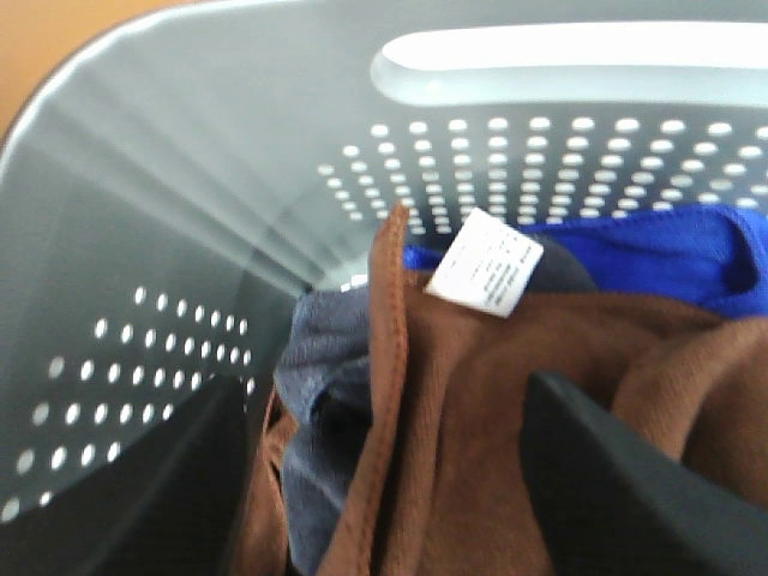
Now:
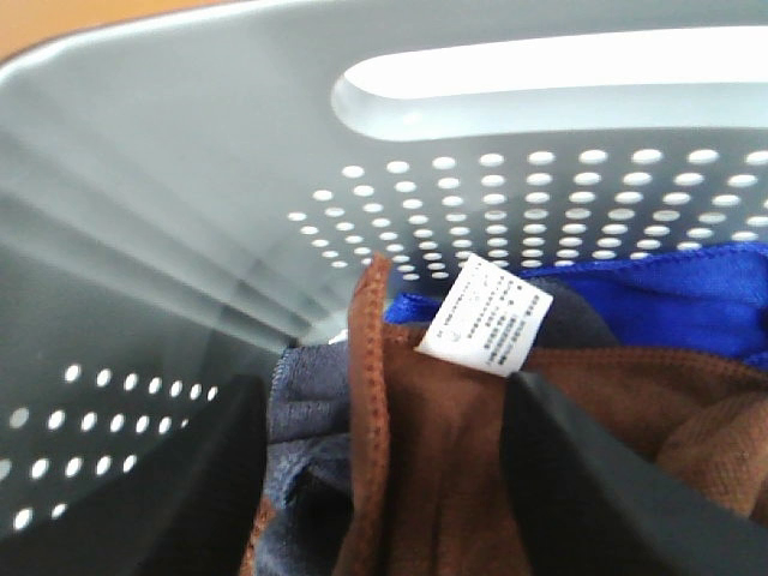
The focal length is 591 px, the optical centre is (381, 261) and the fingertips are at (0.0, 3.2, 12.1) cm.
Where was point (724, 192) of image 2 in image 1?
[692, 160]
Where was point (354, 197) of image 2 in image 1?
[377, 154]
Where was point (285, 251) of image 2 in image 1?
[310, 201]
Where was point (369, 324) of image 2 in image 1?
[390, 261]
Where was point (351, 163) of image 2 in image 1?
[378, 123]
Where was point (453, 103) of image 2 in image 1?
[470, 75]
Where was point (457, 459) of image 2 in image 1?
[459, 380]
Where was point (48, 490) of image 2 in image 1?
[119, 393]
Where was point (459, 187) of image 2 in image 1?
[468, 148]
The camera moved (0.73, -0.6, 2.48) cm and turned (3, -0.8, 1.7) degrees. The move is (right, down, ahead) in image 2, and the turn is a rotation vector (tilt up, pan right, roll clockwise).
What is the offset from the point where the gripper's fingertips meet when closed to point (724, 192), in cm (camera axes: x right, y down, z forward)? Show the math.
Match in image 1: (692, 160)
Lens distortion: small
Without the rotation = (692, 160) rotated by (-3, 0.8, -1.7) degrees = (697, 182)
Parallax in x = 697 - 724 = -27 px
Pixels from centre = 697 - 381 = 316 px
Depth = (focal length * move right - pixels from centre * move ahead) / parallax = (591 * 0.73 - 316 * 2.48) / (-27) = (431.43 - 783.68) / (-27) = -352.25 / (-27) = 13.0 cm
Right of the camera = (x - centre x) * depth / focal length = (724 - 381) * 13.0 / 591 = 7.5 cm
Down from the camera = (y - centre y) * depth / focal length = (192 - 261) * 13.0 / 591 = -1.5 cm
Offset = (right, down, depth) - fingertips = (7.5, -1.5, 13.0) - (0.0, 3.2, 12.1) = (7.5, -4.7, 0.9) cm
Between the fingers? no
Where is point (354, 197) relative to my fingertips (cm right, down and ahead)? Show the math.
Match in image 1: (377, 154)
Lens distortion: small
Without the rotation = (377, 154) rotated by (-3, 0.8, -1.7) degrees = (383, 186)
Parallax in x = 383 - 354 = 29 px
Pixels from centre = 383 - 381 = 2 px
Depth = (focal length * move right - pixels from centre * move ahead) / parallax = (591 * 0.73 - 2 * 2.48) / 29 = (431.43 - 4.96) / 29 = 426.47 / 29 = 14.7 cm
Right of the camera = (x - centre x) * depth / focal length = (354 - 381) * 14.7 / 591 = -0.7 cm
Down from the camera = (y - centre y) * depth / focal length = (197 - 261) * 14.7 / 591 = -1.6 cm
Offset = (right, down, depth) - fingertips = (-0.7, -1.6, 14.7) - (0.0, 3.2, 12.1) = (-0.7, -4.8, 2.6) cm
Between the fingers? no
